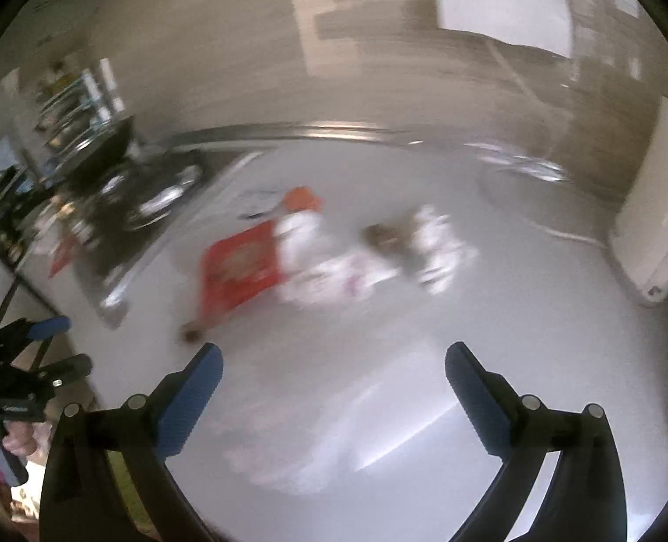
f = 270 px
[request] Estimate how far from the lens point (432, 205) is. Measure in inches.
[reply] 12.9in.
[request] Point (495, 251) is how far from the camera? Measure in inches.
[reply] 10.4in.
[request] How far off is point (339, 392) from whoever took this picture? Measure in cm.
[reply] 20.0cm.
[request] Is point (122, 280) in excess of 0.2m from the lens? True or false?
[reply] True.
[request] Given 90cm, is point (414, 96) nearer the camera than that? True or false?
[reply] True.
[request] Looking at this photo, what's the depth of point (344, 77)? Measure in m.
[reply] 0.389m.
